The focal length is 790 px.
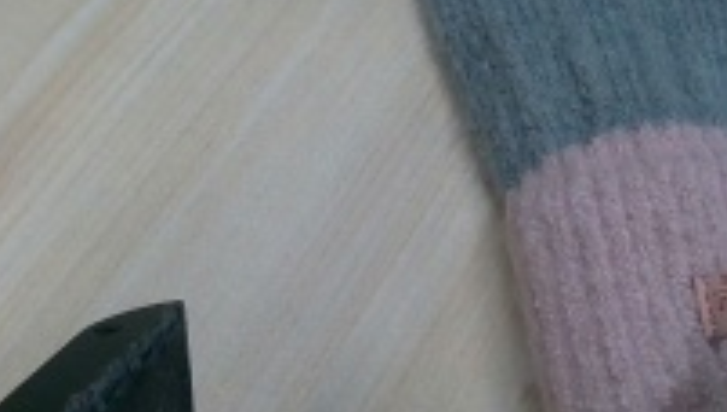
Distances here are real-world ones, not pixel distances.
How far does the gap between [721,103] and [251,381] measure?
9.6 centimetres

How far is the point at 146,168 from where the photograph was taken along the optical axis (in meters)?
0.148

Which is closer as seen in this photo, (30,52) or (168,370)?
(168,370)

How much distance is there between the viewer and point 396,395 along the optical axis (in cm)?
12.4

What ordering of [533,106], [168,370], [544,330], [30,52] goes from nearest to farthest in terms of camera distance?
[168,370] < [544,330] < [533,106] < [30,52]

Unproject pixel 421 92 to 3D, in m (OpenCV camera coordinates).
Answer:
(0.012, -0.022, 0.157)

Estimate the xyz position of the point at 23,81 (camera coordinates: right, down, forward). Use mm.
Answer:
(-64, -23, 159)

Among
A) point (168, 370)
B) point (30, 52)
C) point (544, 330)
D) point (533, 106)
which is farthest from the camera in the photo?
point (30, 52)

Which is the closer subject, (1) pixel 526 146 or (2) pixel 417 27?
(1) pixel 526 146

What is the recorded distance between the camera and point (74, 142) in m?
0.151

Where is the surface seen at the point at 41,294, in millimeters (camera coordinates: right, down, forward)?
(-54, 15, 135)

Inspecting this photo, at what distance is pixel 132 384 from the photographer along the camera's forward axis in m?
0.078

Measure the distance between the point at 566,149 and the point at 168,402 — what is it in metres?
0.078

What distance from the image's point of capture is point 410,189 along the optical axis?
14.5cm

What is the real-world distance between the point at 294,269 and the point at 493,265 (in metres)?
0.035

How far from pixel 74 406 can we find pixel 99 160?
86mm

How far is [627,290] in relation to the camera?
11.4cm

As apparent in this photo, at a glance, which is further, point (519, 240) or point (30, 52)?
point (30, 52)

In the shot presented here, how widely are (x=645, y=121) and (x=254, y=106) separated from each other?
72 mm

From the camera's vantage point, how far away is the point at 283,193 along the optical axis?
14.5 centimetres

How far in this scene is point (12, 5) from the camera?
169mm

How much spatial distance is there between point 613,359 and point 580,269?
0.016 meters

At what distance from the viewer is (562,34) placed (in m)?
0.145
